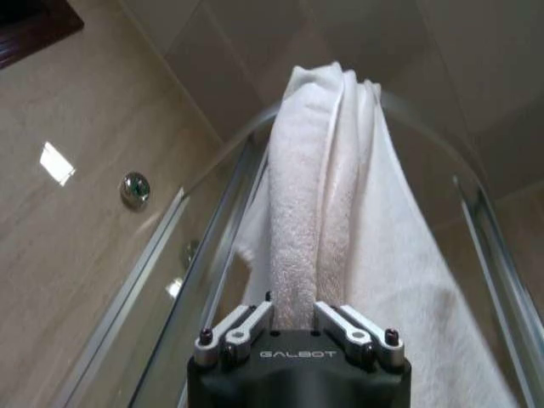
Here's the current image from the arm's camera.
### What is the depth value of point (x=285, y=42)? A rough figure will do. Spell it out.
one thousand six millimetres

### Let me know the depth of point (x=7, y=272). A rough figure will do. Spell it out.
six hundred twenty-three millimetres

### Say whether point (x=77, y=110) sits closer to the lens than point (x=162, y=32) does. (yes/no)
yes

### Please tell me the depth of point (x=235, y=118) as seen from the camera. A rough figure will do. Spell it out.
one thousand two hundred thirty-two millimetres

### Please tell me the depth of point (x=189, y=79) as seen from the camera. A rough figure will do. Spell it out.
one thousand one hundred eighty-six millimetres

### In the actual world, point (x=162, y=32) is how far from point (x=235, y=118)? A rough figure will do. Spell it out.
three hundred eighty-two millimetres

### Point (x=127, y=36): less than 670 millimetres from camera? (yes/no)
no

